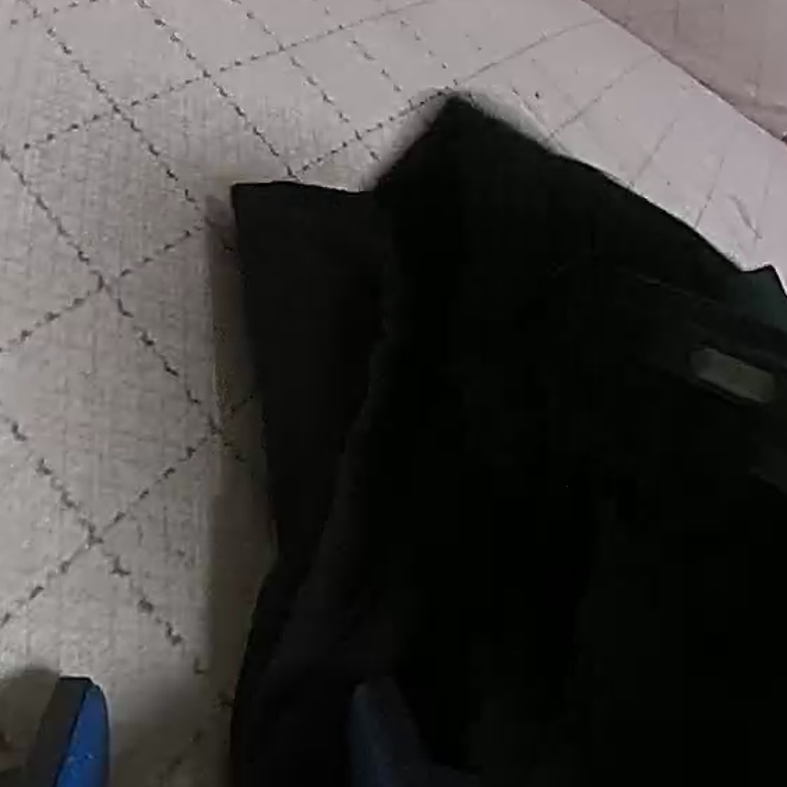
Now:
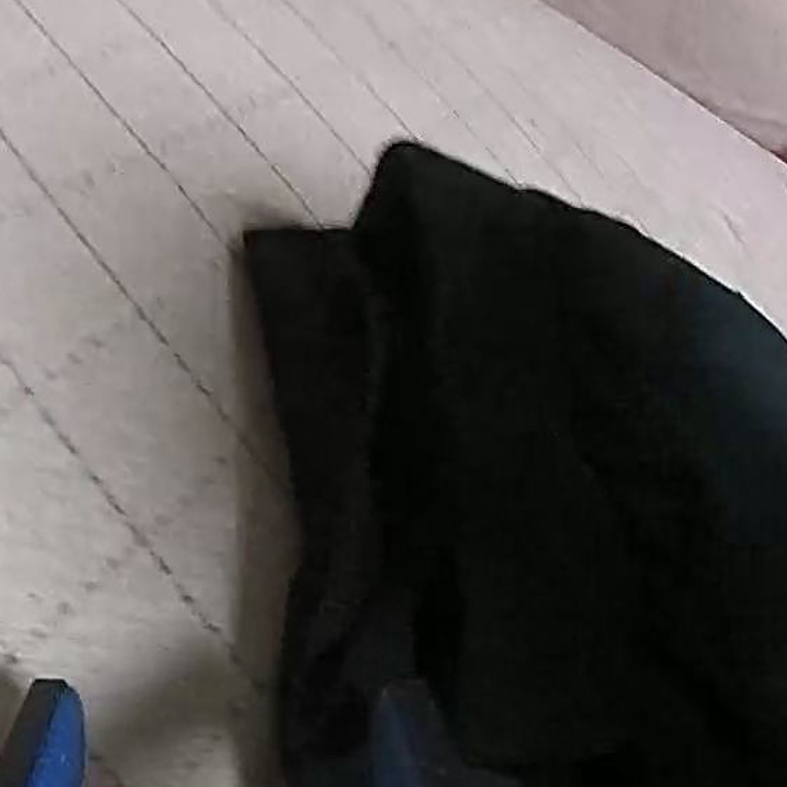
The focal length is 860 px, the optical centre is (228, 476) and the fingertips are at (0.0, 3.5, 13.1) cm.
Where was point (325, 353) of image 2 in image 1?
[319, 326]
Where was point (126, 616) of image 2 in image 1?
[76, 624]
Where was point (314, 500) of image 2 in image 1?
[295, 492]
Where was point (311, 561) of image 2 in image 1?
[288, 561]
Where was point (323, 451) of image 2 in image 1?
[307, 437]
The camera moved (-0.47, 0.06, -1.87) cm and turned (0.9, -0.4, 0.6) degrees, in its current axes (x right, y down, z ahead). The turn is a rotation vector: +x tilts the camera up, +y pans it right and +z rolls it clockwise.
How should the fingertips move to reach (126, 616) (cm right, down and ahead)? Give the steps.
In image 1: (76, 624)
Lens distortion: small
Corrected for the turn = (76, 624) rotated by (-0.9, 0.4, -0.6) degrees = (83, 639)
Disparity in x = 83 - 126 = -43 px
Pixels from centre = 83 - 228 = -145 px
Depth = (focal length * move right - pixels from centre * move ahead) / disparity = (860 * (-0.47) - (-145) * (-1.87)) / (-43) = (-404.2 - 271.15) / (-43) = -675.35 / (-43) = 15.7 cm
Right of the camera = (x - centre x) * depth / focal length = (126 - 228) * 15.7 / 860 = -1.9 cm
Down from the camera = (y - centre y) * depth / focal length = (616 - 476) * 15.7 / 860 = 2.6 cm
From the fingertips = (right, down, depth) - fingertips = (-1.9, 2.6, 15.7) - (0.0, 3.5, 13.1) = (-1.9, -0.9, 2.6) cm
Is that point where the fingertips would close? no
